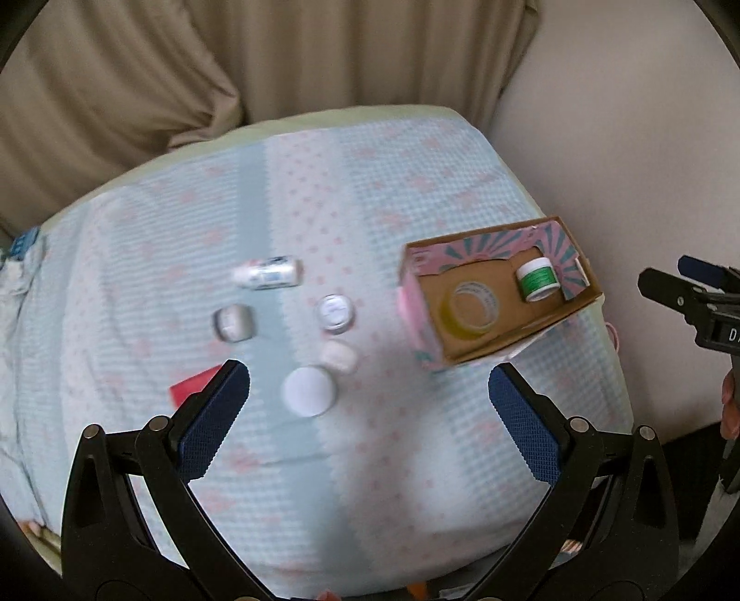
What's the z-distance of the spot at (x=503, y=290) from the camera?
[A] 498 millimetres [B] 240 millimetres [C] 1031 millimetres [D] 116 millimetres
[A] 498 millimetres
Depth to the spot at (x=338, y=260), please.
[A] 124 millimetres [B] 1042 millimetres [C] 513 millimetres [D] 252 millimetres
[C] 513 millimetres
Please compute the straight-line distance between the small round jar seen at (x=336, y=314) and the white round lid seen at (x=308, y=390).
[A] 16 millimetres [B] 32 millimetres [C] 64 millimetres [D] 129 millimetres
[D] 129 millimetres
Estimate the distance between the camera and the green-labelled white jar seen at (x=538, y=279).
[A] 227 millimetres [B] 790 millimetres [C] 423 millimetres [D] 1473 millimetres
[C] 423 millimetres
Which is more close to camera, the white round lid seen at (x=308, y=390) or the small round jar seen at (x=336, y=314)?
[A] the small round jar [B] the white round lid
[B] the white round lid
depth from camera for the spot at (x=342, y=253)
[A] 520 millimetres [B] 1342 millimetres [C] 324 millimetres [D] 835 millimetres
[A] 520 millimetres
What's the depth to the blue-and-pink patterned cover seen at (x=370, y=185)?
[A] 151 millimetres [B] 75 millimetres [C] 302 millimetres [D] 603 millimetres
[D] 603 millimetres
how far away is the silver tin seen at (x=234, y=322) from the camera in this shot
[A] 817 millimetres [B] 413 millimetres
[B] 413 millimetres
